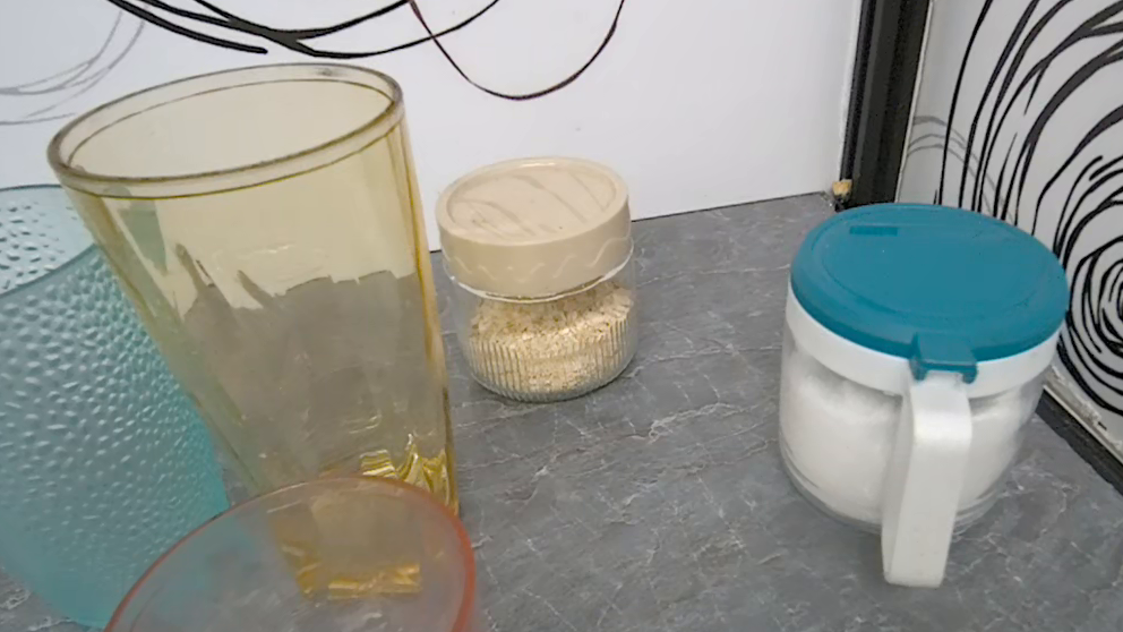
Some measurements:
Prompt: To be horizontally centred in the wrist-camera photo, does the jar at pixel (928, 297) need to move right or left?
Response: left

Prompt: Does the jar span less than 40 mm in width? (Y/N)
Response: N

